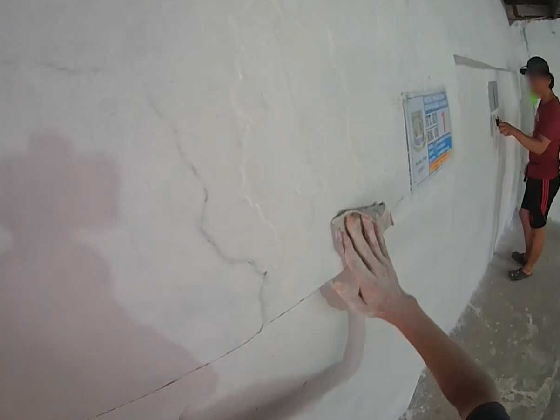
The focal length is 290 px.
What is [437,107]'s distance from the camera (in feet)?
1.641

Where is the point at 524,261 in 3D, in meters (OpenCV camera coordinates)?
(2.231, 0.496, 1.873)

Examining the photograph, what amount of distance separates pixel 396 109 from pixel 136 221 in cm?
38.6

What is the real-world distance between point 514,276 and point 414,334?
230.6 cm

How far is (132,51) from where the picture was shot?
0.547 ft

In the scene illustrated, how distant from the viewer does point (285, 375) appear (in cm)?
39.3

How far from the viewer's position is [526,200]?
1659 millimetres

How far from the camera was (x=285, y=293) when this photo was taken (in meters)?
0.306

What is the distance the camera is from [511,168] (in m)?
2.050

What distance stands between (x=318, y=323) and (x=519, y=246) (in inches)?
110.71

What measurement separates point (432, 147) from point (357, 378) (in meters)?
0.529

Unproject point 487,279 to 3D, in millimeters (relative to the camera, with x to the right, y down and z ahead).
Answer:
(1786, 613, 1946)

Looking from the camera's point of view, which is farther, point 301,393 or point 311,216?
point 301,393

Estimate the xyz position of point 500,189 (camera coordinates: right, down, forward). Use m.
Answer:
(1.835, -0.140, 1.864)

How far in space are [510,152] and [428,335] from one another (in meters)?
2.544

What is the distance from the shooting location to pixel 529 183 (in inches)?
64.22

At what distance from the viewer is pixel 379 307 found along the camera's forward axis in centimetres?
37.8

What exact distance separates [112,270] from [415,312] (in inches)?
15.77

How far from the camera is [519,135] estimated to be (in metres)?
1.265

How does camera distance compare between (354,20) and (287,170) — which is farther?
(354,20)

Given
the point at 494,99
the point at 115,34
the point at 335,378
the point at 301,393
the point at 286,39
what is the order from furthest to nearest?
the point at 494,99 → the point at 335,378 → the point at 301,393 → the point at 286,39 → the point at 115,34

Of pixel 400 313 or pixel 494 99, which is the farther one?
pixel 494 99

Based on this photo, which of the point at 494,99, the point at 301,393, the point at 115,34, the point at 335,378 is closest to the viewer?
the point at 115,34
